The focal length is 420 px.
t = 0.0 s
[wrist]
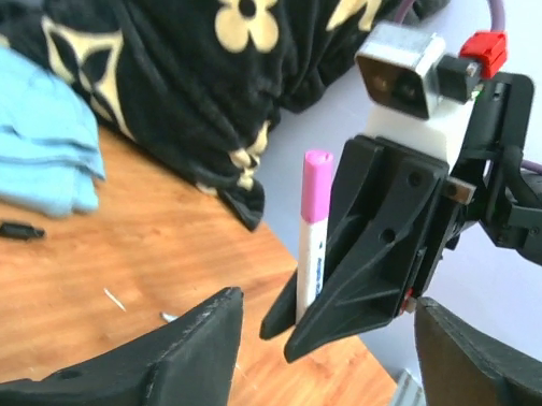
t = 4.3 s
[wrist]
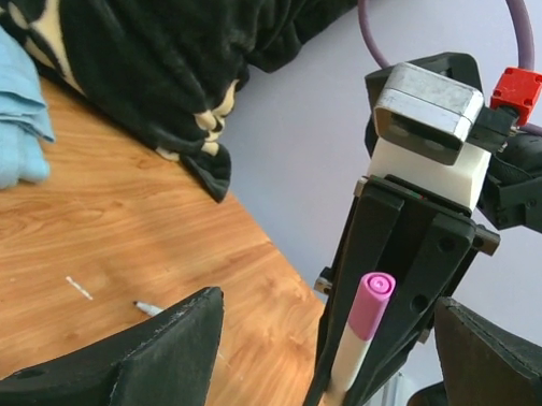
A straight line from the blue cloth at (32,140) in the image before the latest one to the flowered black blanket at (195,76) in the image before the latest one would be 20.9 cm long.
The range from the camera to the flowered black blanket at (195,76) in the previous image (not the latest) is 53.6 cm.
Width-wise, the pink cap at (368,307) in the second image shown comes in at 1.1 cm.
